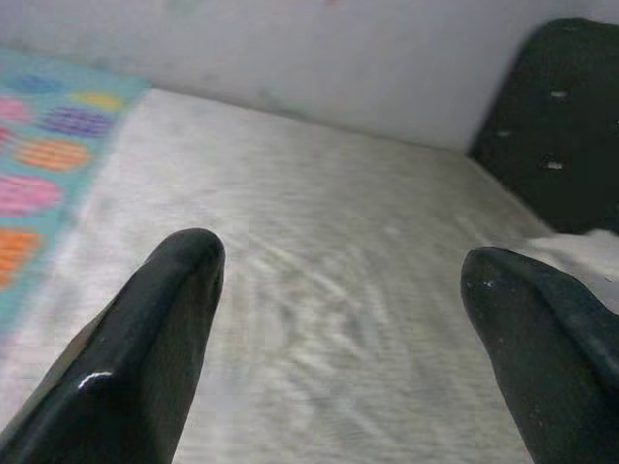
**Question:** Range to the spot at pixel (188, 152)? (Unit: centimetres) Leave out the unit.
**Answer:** 99.5

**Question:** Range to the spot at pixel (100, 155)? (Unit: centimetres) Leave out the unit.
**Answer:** 87.6

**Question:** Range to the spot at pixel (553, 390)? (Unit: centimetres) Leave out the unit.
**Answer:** 6.8

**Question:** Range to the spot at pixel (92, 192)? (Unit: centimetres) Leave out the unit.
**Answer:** 76.4

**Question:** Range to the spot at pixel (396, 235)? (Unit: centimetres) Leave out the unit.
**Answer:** 93.5

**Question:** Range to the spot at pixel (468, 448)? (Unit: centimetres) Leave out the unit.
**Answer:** 52.3

